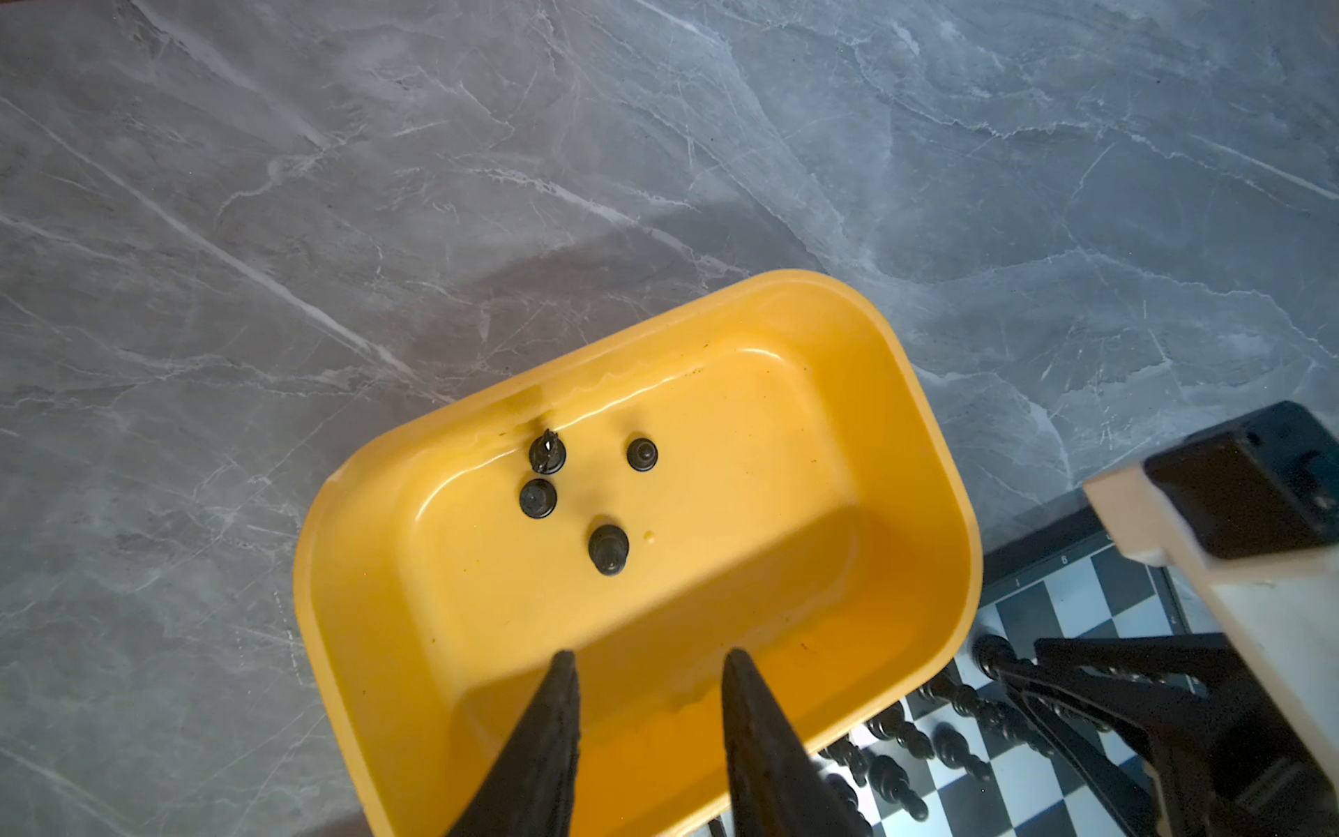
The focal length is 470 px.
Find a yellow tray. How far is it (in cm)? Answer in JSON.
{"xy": [797, 518], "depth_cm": 24.7}
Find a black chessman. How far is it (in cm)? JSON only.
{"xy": [950, 745], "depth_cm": 22.6}
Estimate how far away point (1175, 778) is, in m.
0.14
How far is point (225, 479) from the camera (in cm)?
21.7
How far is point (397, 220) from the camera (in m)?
0.24
